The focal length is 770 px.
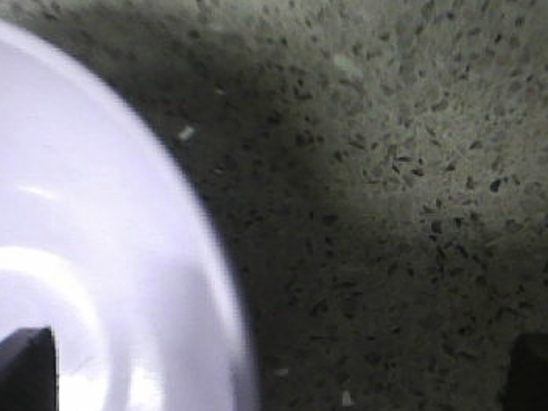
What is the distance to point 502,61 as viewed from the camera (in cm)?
15.1

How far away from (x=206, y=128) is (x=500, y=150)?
0.196 ft

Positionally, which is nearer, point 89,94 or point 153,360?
point 89,94

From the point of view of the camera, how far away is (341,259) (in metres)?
0.154

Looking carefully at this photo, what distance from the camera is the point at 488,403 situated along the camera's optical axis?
0.147 meters

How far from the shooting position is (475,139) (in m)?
0.151

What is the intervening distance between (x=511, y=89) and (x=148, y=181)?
7.2 centimetres

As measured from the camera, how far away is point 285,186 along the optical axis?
0.515 feet

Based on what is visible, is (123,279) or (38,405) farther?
(123,279)

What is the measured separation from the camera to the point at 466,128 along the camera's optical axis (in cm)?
15.2

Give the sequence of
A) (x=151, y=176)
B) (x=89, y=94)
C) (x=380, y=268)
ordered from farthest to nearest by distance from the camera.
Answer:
(x=380, y=268) > (x=151, y=176) > (x=89, y=94)

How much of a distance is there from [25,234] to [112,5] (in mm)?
53

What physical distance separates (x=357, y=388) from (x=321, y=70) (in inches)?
2.52

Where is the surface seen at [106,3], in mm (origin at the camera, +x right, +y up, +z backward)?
(-36, 44, -169)

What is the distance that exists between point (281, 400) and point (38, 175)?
67 mm

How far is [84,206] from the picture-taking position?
154mm

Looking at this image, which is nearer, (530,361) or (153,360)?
(530,361)

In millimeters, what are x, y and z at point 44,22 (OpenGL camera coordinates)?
(-50, 40, -171)

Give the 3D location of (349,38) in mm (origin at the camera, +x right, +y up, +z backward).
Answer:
(15, 34, -158)

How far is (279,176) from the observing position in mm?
158

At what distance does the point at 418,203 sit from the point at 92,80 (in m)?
0.072

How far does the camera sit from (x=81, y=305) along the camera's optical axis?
6.10 inches

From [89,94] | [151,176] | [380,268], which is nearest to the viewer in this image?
[89,94]
